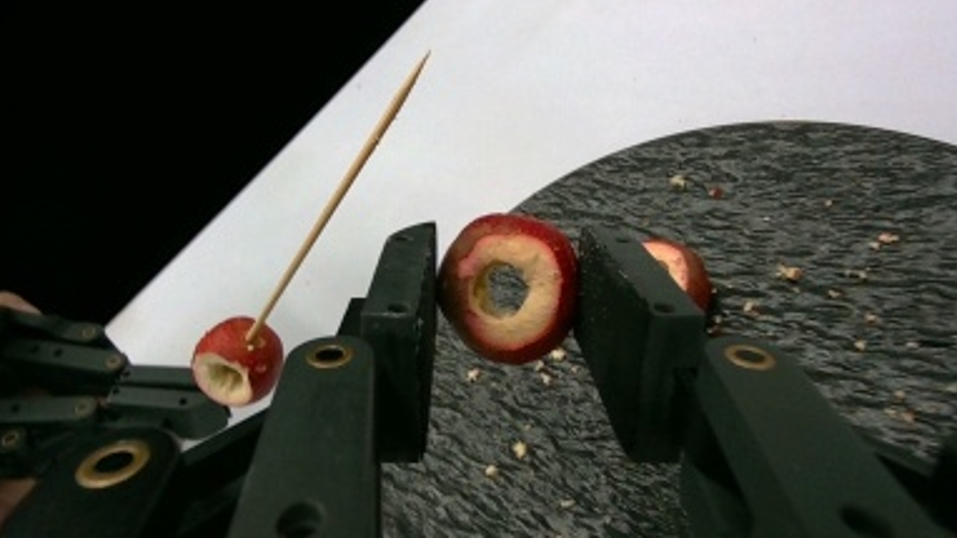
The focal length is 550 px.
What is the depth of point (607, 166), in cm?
21.9
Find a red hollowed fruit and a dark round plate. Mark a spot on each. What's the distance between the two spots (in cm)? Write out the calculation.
Red hollowed fruit: at (507, 243), depth ~ 9.8 cm
Dark round plate: at (850, 203), depth ~ 16.2 cm
Offset across the image ~ 10.9 cm
Depth offset = 16.2 - 9.8 = 6.4 cm
Straight-line distance = sqrt(offset across the image**2 + depth offset**2) = sqrt(10.9**2 + 6.4**2) = 12.6 cm
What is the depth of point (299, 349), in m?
0.072
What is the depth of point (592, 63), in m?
0.313
